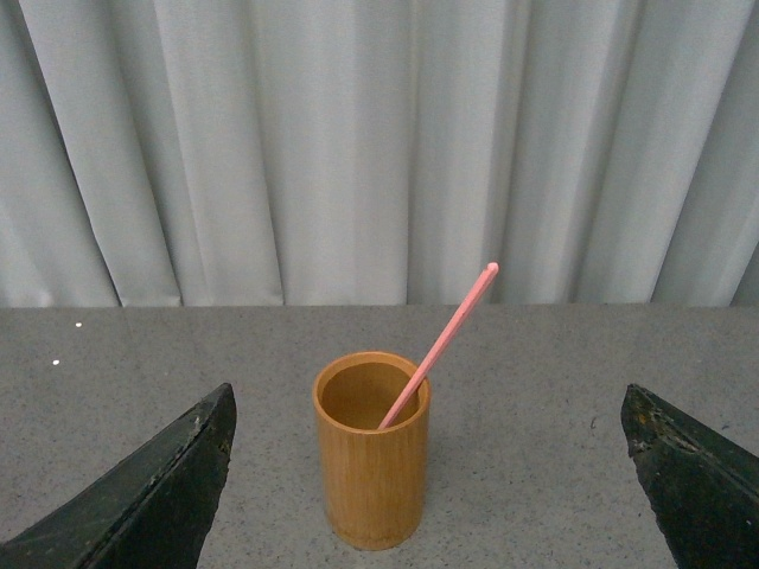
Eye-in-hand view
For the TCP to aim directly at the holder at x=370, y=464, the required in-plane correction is 1.5 cm to the left and 18.1 cm down.
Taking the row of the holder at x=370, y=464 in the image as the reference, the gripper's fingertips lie above it.
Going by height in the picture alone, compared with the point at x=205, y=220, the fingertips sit lower.
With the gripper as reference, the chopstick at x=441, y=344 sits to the right.
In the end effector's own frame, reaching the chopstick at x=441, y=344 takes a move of 3.2 cm to the right, 11.7 cm down and 17.6 cm forward.
